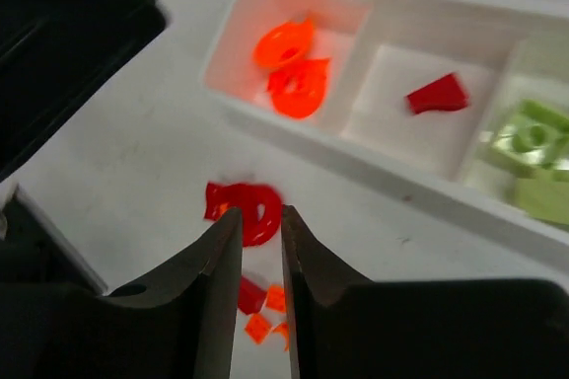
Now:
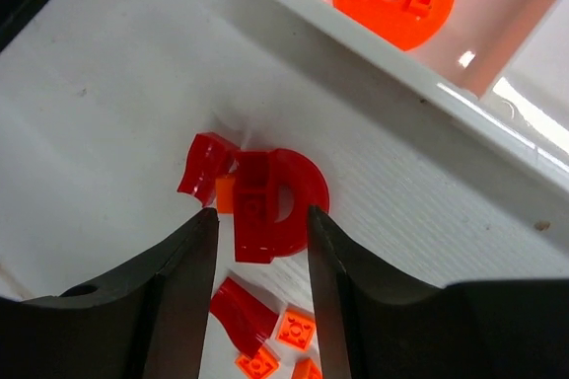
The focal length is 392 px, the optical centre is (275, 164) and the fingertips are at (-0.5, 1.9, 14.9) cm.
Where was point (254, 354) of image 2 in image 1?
[255, 322]
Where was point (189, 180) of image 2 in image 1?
[209, 210]
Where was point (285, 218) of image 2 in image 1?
[259, 223]
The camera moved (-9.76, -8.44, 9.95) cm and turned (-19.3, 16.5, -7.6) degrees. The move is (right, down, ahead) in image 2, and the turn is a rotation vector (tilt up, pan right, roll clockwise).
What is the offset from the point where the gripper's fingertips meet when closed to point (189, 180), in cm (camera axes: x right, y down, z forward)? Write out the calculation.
Match in image 1: (209, 210)
Lens distortion: small
With the camera's turn undone = (209, 210) rotated by (19.3, -16.5, 7.6) degrees = (83, 55)
Disparity in y = 55 − 180 = -125 px
Pixels from centre = 55 − 164 = -109 px
Depth = (focal length × move down − pixels from centre × move ahead) / disparity = (392 × (-8.44) − (-109) × 9.95) / (-125) = (-3308.48 − (-1084.55)) / (-125) = -2223.93 / (-125) = 17.8 cm
Right of the camera = (x − centre x) × depth / focal length = (189 − 275) × 17.8 / 392 = -3.9 cm
Down from the camera = (y − centre y) × depth / focal length = (180 − 164) × 17.8 / 392 = 0.7 cm
Offset = (right, down, depth) − fingertips = (-3.9, 0.7, 17.8) − (-0.5, 1.9, 14.9) = (-3.4, -1.2, 2.9) cm
Between the fingers? no
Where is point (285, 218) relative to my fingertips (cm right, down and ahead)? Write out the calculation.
Match in image 1: (259, 223)
Lens distortion: small
With the camera's turn undone = (259, 223) rotated by (19.3, -16.5, 7.6) degrees = (141, 78)
Disparity in x = 141 − 285 = -144 px
Pixels from centre = 141 − 275 = -134 px
Depth = (focal length × move right − pixels from centre × move ahead) / disparity = (392 × (-9.76) − (-134) × 9.95) / (-144) = (-3825.92 − (-1333.3)) / (-144) = -2492.62 / (-144) = 17.3 cm
Right of the camera = (x − centre x) × depth / focal length = (285 − 275) × 17.3 / 392 = 0.4 cm
Down from the camera = (y − centre y) × depth / focal length = (218 − 164) × 17.3 / 392 = 2.4 cm
Offset = (right, down, depth) − fingertips = (0.4, 2.4, 17.3) − (-0.5, 1.9, 14.9) = (0.9, 0.5, 2.4) cm
Between the fingers? no
